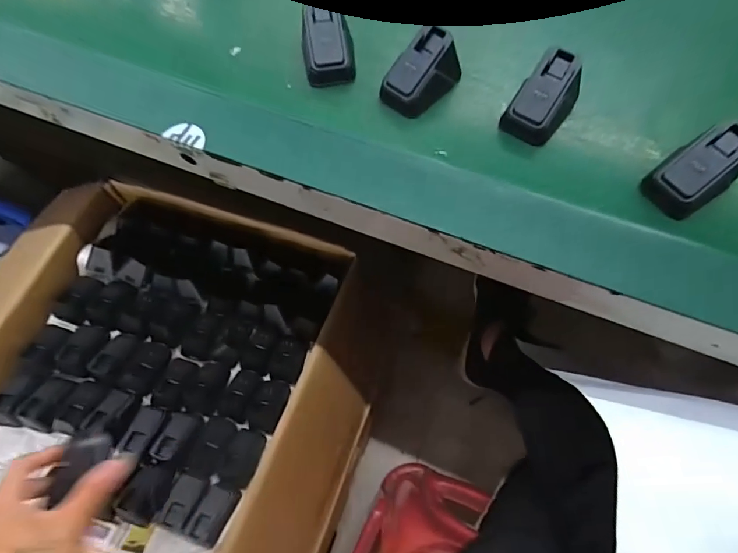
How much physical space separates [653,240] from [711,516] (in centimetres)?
23.9

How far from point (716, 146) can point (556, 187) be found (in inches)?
4.35

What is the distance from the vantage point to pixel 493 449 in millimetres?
897

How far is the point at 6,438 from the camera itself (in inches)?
23.43

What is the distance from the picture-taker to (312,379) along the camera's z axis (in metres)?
0.60

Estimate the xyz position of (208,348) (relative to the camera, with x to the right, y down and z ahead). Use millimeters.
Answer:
(-220, 100, 615)

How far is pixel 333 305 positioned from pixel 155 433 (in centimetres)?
28.2

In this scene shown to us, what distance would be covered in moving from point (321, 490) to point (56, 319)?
1.488ft

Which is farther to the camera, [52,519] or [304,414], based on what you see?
[304,414]

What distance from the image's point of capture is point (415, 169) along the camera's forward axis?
351mm

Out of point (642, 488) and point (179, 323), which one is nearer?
point (642, 488)

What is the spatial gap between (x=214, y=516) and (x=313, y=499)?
163 mm

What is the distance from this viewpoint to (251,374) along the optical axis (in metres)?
0.64

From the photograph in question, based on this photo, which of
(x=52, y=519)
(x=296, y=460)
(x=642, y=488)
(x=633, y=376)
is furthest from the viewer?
(x=296, y=460)

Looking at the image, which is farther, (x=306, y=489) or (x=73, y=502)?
(x=306, y=489)

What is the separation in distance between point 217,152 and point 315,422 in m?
0.40

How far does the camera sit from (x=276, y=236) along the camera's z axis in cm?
67.5

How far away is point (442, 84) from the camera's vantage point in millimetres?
363

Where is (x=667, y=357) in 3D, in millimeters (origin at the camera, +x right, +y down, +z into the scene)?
(341, 92, 476)

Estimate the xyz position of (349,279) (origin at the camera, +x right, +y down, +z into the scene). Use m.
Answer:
(-0.028, 0.005, 0.670)

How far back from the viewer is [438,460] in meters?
0.97

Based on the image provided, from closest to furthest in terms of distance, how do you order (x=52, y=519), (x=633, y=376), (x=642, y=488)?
(x=52, y=519)
(x=642, y=488)
(x=633, y=376)

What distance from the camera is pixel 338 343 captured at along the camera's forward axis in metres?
0.66
